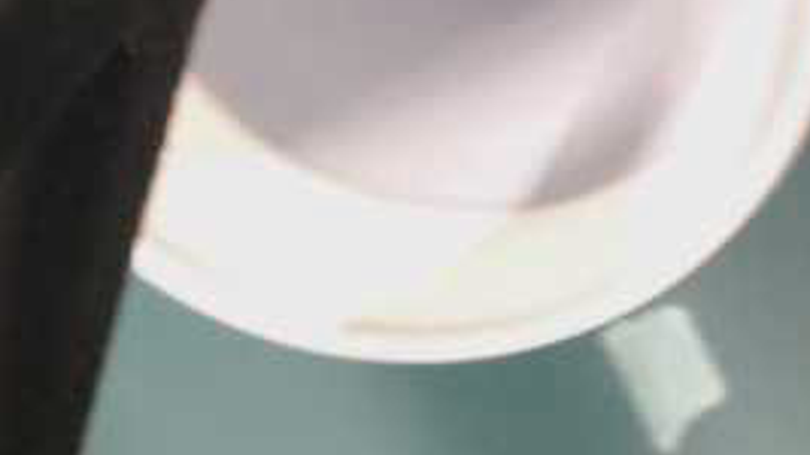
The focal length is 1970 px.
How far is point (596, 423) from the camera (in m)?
0.27
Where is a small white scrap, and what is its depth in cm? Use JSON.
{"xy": [662, 359], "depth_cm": 26.4}
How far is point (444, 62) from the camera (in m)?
0.20
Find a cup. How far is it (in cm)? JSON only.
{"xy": [520, 34], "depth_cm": 21.0}
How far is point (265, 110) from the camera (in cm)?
19.0
